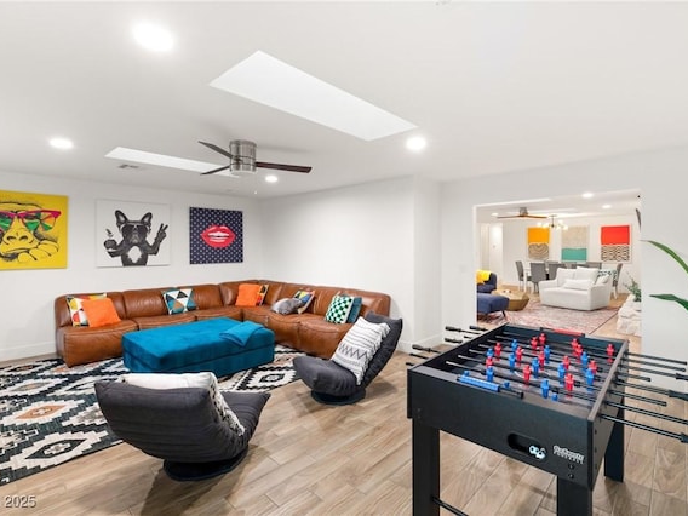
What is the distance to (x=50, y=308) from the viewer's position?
5.02m

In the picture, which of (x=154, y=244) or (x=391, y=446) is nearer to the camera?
(x=391, y=446)

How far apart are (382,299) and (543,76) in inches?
131

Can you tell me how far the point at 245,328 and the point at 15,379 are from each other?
2440 mm

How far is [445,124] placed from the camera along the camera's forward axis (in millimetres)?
2832

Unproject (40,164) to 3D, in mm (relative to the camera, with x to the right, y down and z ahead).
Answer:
(-3480, -1078, 4246)

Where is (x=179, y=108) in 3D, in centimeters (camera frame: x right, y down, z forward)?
(-116, -106, 259)

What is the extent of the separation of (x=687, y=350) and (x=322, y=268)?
180 inches

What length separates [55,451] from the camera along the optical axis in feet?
8.57

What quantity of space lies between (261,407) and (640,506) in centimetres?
238

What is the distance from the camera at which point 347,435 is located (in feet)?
9.09

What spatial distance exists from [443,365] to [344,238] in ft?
12.4

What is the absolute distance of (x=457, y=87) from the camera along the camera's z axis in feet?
7.20

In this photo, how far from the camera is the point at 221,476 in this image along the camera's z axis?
7.63ft

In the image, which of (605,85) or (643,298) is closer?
(605,85)

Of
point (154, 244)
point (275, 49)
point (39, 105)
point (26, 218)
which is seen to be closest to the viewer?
point (275, 49)

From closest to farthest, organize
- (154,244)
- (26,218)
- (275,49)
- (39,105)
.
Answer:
(275,49) < (39,105) < (26,218) < (154,244)

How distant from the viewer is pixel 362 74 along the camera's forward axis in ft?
6.72

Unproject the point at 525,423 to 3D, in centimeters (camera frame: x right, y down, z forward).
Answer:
(72, 65, 139)

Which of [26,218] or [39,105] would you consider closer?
[39,105]

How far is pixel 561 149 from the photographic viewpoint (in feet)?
11.5

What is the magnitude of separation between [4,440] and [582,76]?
4.63 m

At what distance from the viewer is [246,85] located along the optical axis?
235 cm
